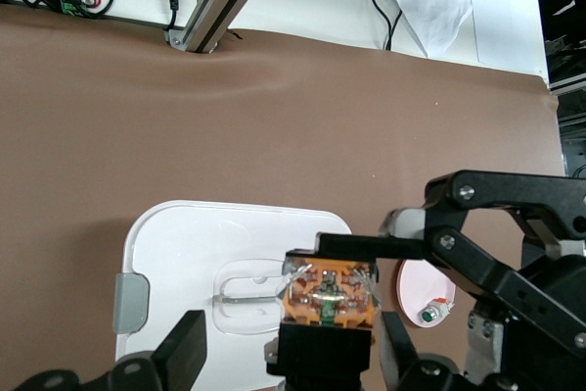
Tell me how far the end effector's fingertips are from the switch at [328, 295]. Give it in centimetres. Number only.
3.2
